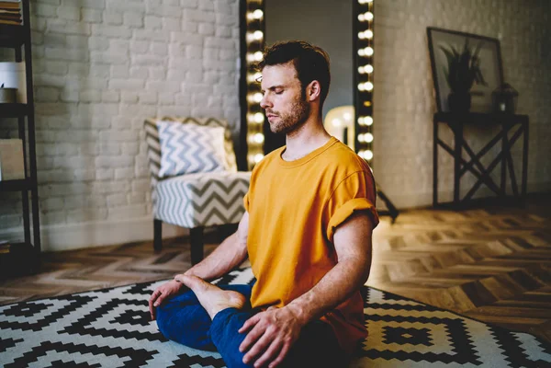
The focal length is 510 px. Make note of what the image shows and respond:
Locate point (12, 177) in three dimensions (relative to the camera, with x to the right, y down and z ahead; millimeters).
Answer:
(-1269, -33, 2439)

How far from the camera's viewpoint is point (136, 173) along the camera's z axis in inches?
127

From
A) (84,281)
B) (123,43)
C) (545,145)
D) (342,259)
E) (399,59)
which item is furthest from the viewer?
(545,145)

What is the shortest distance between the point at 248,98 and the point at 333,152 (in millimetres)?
2230

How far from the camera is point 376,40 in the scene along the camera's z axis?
4.30 m

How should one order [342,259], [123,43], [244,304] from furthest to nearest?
[123,43] → [244,304] → [342,259]

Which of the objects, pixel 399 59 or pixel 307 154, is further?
pixel 399 59

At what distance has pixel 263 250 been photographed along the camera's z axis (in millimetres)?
1336

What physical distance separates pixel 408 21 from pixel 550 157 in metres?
2.74

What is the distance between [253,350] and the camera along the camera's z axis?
3.48ft

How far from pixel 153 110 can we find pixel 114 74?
1.08ft

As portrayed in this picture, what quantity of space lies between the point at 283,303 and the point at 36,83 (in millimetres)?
2289

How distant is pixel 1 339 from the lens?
163 cm

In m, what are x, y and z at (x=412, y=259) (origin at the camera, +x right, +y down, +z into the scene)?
(0.75, 0.41, 2.76)

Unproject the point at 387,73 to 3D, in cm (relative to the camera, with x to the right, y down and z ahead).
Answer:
(97, -96, 440)

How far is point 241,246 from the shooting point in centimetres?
151

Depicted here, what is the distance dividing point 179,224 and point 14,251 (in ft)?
2.70

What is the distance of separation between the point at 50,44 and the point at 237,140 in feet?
4.47

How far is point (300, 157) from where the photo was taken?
1325 mm

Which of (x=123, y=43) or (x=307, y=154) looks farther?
(x=123, y=43)

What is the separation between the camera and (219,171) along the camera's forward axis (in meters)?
2.98

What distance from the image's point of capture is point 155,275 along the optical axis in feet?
8.05

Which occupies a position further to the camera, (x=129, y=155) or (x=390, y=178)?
(x=390, y=178)
